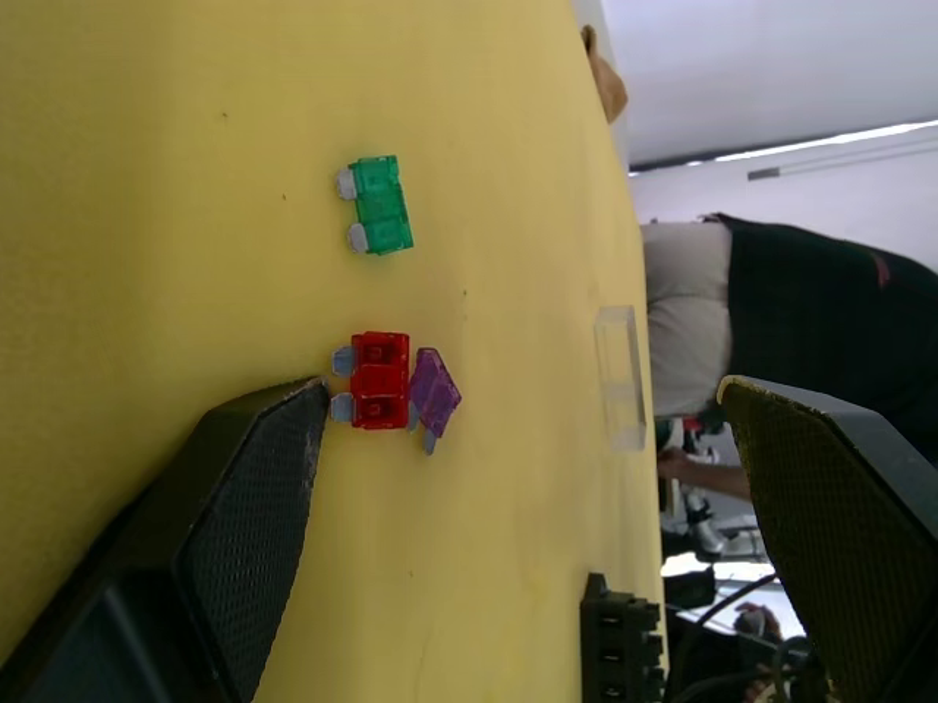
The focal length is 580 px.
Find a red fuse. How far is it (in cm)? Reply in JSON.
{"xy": [375, 359], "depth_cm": 11.3}
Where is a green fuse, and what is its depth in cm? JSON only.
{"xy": [370, 182], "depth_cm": 11.6}
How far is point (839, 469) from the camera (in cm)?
6.9
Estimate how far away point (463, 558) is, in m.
0.16
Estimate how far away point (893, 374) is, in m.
0.90
